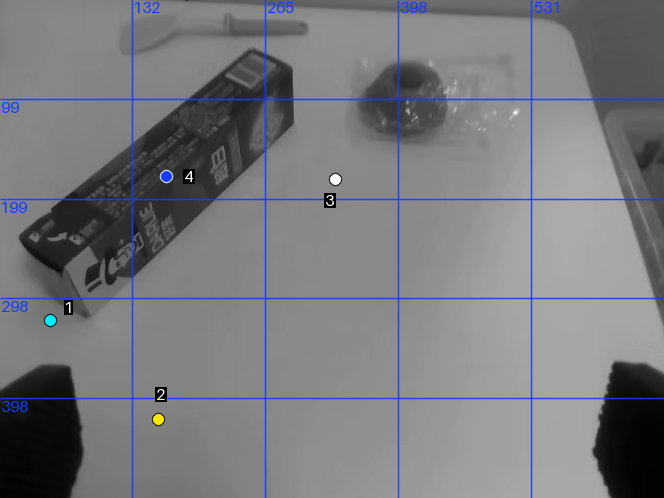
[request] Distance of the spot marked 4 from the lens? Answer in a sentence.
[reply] Measured from the camera, the spot marked 4 is 43.0 cm away.
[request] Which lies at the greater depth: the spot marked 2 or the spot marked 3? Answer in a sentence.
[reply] Comparing the spot marked 2 with the spot marked 3, the object at greater depth is the spot marked 3.
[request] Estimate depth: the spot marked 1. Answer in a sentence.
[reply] Measured from the camera, the spot marked 1 is 42.6 cm away.
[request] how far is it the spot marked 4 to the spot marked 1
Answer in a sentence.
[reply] The spot marked 1 lies at a distance from the spot marked 4 of about 12.2 cm.
